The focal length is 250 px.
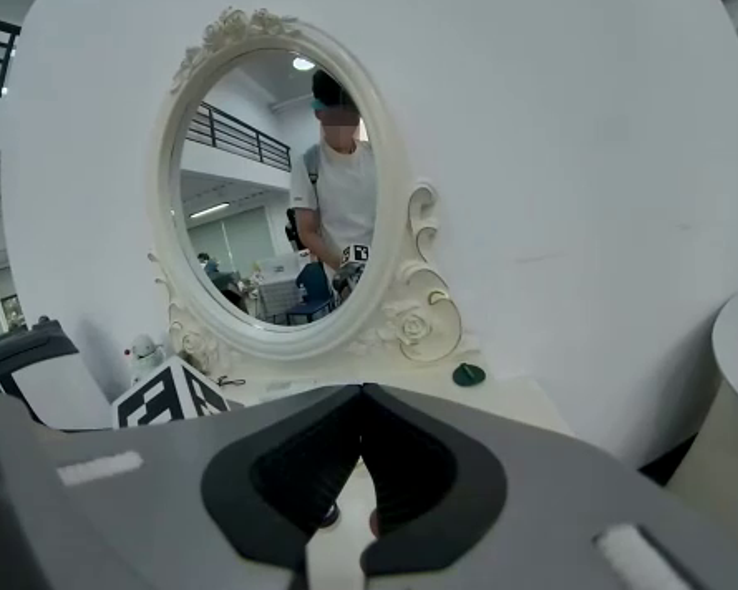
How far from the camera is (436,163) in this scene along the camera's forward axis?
0.370 metres

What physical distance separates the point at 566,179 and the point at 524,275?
19.3cm

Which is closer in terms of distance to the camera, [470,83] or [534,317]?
[470,83]

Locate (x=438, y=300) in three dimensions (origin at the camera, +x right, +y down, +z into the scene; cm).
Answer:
(11.9, 1.1, 42.2)

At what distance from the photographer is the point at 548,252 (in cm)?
40.4

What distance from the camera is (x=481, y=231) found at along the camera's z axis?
402 millimetres

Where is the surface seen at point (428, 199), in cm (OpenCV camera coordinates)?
(9.4, -14.8, 36.9)

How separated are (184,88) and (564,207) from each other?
0.782 metres

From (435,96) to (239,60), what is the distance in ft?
1.304

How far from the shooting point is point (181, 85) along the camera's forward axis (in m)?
0.331

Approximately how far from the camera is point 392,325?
447 millimetres

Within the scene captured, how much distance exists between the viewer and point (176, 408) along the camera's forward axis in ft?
0.382

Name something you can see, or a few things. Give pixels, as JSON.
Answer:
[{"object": "oval mirror", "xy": [274, 207]}]

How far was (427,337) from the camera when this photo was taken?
17.26 inches

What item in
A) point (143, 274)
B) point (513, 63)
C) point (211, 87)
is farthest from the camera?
point (143, 274)

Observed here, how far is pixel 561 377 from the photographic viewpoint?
1.560 feet

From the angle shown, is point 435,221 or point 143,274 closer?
point 435,221

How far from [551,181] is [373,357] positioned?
1.504 ft
